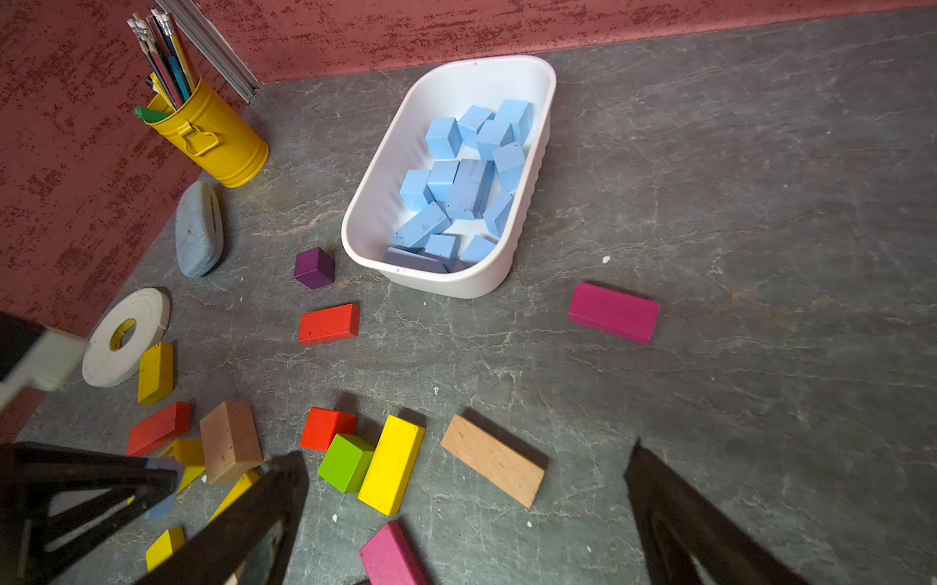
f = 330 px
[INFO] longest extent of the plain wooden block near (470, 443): 74 mm
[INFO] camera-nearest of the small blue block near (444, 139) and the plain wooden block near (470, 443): the plain wooden block
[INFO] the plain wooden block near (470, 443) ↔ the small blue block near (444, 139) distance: 294 mm
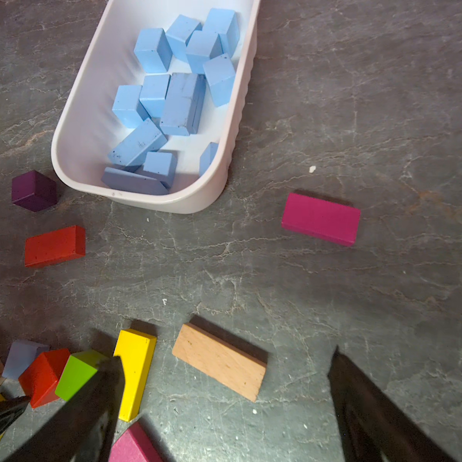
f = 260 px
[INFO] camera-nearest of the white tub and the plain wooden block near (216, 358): the plain wooden block
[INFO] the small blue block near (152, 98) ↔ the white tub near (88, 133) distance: 74 mm
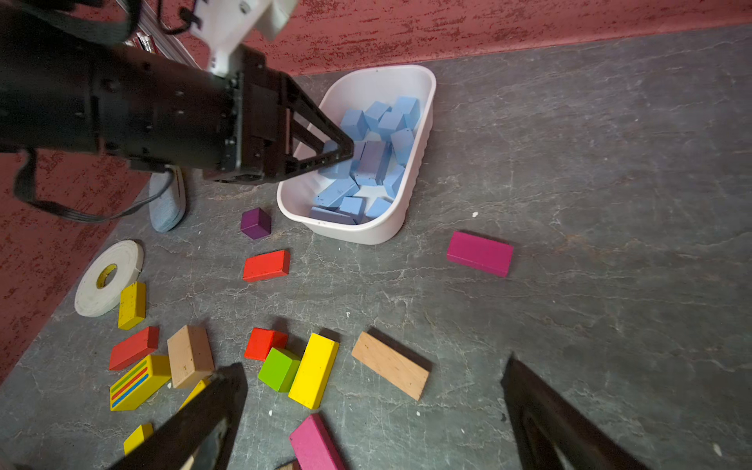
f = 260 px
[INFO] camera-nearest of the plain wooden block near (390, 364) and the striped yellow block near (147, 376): the plain wooden block
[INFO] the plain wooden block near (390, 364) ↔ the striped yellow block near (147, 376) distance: 289 mm
